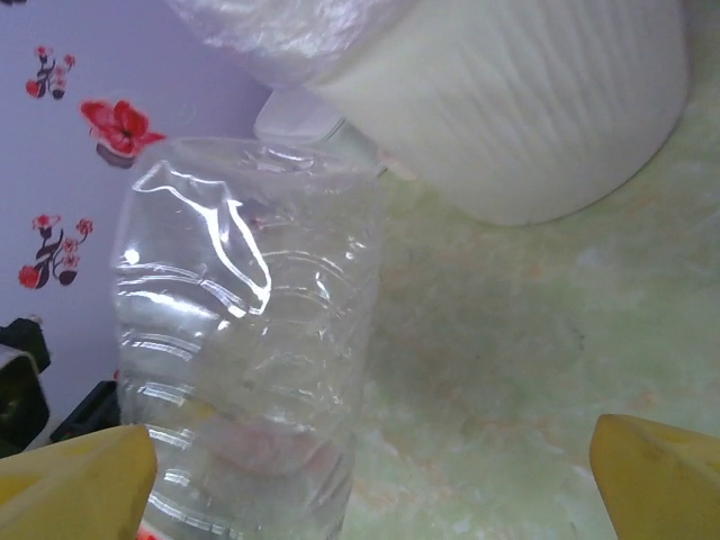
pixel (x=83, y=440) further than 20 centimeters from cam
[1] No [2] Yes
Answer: 1
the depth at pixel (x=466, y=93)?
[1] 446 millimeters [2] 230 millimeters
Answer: 2
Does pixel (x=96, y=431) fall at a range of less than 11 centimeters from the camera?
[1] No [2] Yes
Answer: 1
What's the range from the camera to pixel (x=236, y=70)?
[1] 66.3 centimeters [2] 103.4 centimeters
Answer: 1
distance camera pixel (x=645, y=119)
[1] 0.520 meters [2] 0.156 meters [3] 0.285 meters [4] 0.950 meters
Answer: 3
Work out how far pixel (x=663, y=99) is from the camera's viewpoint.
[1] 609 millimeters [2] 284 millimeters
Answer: 2
